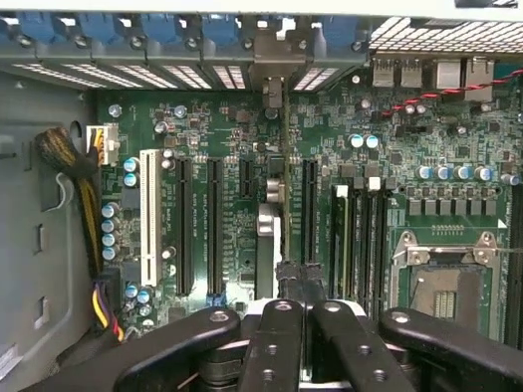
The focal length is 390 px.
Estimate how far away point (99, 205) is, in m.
0.250
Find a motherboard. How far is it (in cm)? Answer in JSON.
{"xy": [392, 198], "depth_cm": 26.2}
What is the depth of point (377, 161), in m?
0.260
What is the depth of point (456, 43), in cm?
20.3
